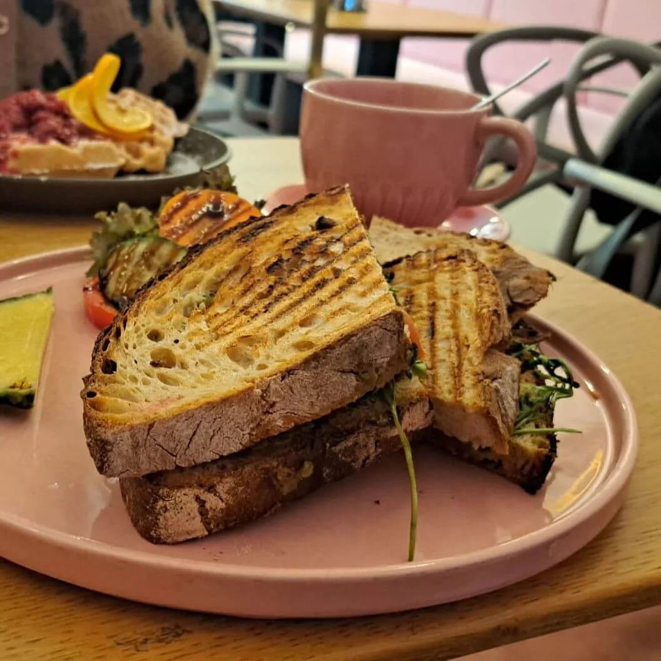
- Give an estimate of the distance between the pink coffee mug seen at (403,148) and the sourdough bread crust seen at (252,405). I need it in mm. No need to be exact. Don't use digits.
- two hundred sixty-six millimetres
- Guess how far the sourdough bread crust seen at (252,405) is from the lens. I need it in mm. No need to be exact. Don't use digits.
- three hundred ninety-one millimetres
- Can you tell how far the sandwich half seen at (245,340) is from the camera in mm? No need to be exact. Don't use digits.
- four hundred twenty-four millimetres
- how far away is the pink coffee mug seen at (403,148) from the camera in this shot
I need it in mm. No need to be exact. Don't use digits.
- six hundred seventeen millimetres
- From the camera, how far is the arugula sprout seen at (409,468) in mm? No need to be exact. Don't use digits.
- four hundred one millimetres
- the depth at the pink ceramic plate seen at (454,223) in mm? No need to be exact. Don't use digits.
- six hundred ninety-two millimetres
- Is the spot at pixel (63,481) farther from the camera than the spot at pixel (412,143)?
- nope
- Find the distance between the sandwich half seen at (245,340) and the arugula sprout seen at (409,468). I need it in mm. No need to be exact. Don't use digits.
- seventy-seven millimetres
